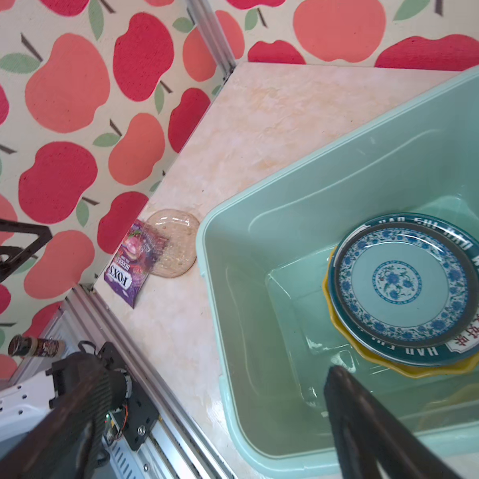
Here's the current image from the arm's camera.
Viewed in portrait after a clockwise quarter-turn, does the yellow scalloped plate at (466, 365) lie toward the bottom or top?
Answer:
bottom
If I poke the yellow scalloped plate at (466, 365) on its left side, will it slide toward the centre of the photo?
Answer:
no
